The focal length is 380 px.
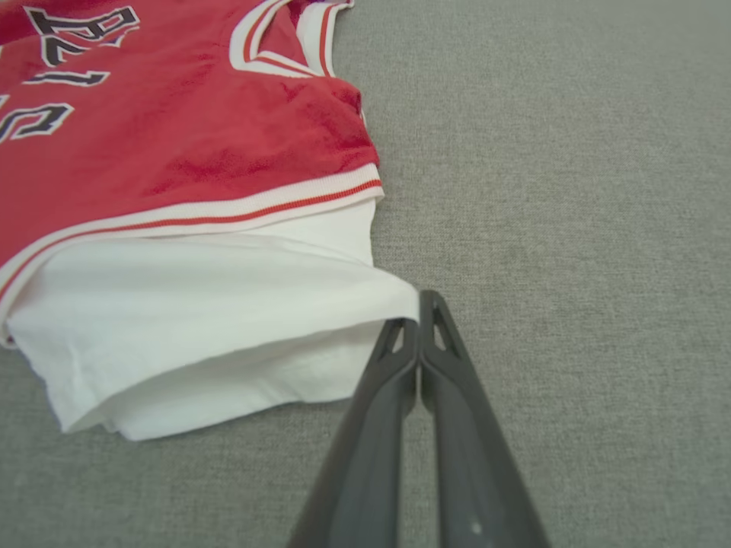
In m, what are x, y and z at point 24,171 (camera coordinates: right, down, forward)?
(-0.147, -0.044, 0.172)

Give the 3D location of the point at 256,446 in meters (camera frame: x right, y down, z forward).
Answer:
(-0.036, 0.059, 0.131)

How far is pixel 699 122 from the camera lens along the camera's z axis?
0.648 ft

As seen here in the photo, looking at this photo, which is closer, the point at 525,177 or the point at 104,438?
the point at 104,438

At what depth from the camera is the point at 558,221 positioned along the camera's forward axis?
0.16 metres

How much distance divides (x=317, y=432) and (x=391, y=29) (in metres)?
0.25

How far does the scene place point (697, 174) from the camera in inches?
6.96

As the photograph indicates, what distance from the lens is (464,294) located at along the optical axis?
0.492 feet

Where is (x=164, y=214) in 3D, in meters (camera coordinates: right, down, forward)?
(-0.079, -0.024, 0.156)

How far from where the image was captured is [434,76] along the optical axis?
8.65 inches

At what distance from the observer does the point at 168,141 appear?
0.18 metres

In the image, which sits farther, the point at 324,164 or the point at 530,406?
the point at 324,164

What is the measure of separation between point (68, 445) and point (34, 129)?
0.15 meters

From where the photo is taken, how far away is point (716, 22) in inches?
10.54

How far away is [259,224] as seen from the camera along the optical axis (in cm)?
15.6

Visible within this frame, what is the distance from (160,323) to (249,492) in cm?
6.2

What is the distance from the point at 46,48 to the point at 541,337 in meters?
0.32

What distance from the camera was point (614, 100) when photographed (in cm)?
20.6

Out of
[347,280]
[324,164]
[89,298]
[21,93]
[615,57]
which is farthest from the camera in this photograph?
[615,57]

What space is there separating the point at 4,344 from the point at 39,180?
71 mm

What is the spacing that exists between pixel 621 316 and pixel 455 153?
0.352 feet

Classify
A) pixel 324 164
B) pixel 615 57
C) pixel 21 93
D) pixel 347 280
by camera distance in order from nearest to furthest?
pixel 347 280 → pixel 324 164 → pixel 21 93 → pixel 615 57

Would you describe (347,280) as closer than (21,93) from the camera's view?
Yes
